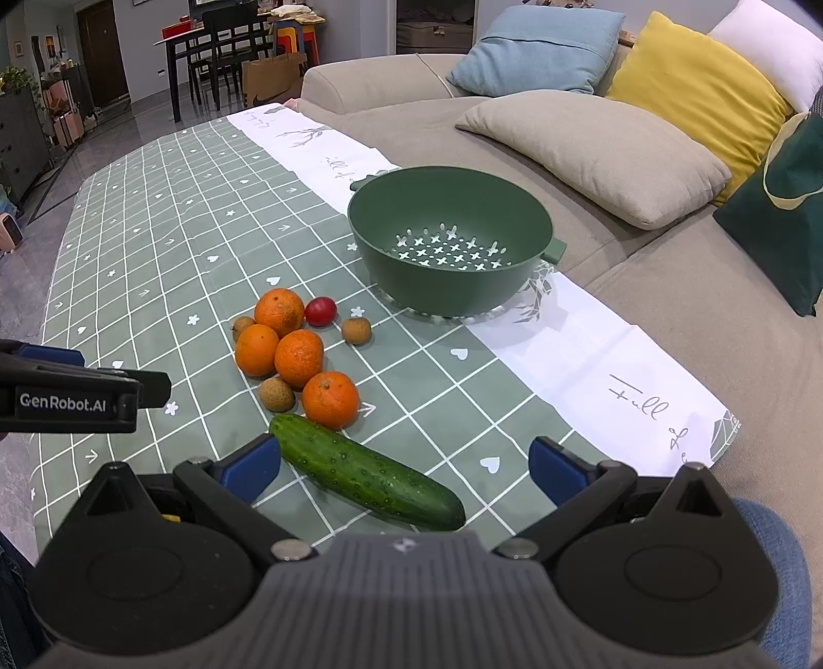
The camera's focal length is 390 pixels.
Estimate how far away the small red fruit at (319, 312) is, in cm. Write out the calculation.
Physical size ≈ 2.9 cm
Endpoints: (305, 312), (336, 312)
Apparent size = 336 - 305 = 31 px
Distance = focal length · physical size / apparent size = 390 · 2.9 / 31 = 36.5 cm
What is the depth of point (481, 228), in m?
0.434
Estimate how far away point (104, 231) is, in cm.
49.6
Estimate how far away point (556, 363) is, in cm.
33.4
